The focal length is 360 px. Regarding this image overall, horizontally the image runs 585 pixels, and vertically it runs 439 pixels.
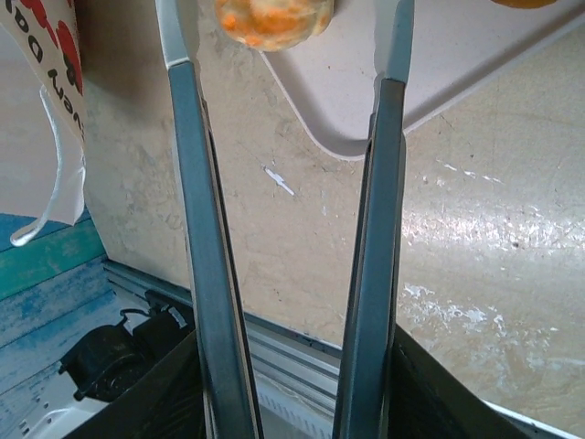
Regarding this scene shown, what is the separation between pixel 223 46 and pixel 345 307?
0.723ft

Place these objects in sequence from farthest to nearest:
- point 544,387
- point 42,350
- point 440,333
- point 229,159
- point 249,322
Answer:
point 42,350 > point 249,322 > point 229,159 > point 440,333 > point 544,387

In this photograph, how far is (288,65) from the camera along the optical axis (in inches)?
8.89

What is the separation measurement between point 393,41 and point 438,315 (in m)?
0.189

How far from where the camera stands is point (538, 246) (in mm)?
172

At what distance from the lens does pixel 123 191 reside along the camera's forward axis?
0.509m

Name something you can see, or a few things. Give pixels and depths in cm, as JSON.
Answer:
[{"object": "tray", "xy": [343, 91], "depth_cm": 20.8}, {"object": "little orange roll", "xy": [274, 18], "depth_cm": 16.9}]

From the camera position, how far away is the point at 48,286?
0.684m

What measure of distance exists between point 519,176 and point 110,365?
463 mm

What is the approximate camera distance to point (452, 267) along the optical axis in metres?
0.208

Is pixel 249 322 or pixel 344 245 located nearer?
pixel 344 245

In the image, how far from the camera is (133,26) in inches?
13.05

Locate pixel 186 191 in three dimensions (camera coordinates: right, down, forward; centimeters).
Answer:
(-2.5, -0.6, 8.3)

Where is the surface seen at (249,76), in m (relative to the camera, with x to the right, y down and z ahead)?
(-0.031, -0.102, 0.258)

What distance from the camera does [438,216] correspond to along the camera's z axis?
0.661 ft

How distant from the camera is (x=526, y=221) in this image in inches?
6.77

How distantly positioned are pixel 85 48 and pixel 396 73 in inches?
18.00

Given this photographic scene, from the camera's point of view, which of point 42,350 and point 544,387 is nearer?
point 544,387
